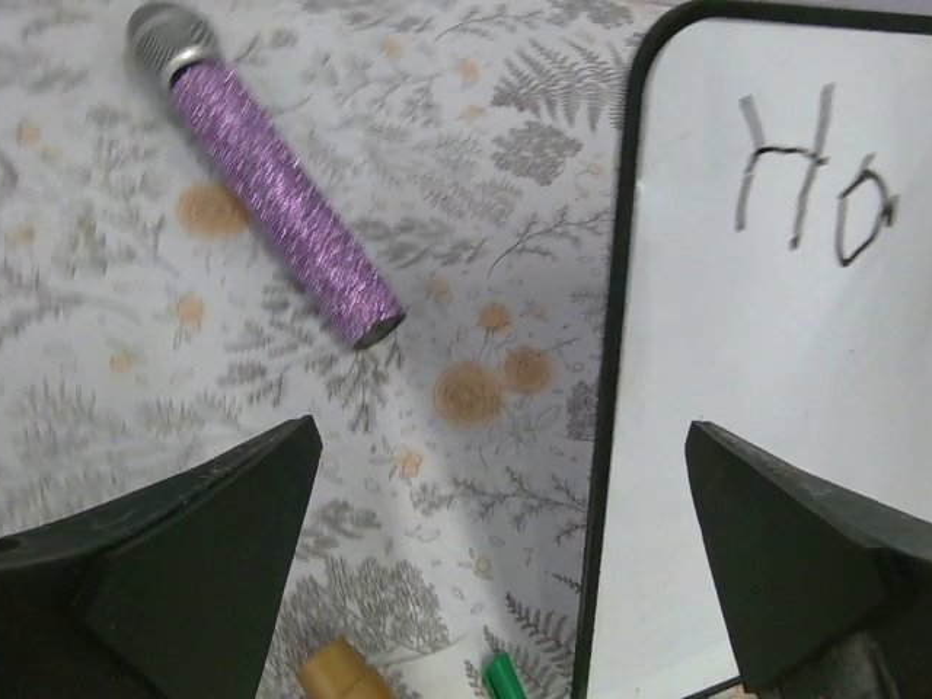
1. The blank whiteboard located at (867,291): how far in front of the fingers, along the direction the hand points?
9.2 centimetres
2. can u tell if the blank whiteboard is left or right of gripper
right
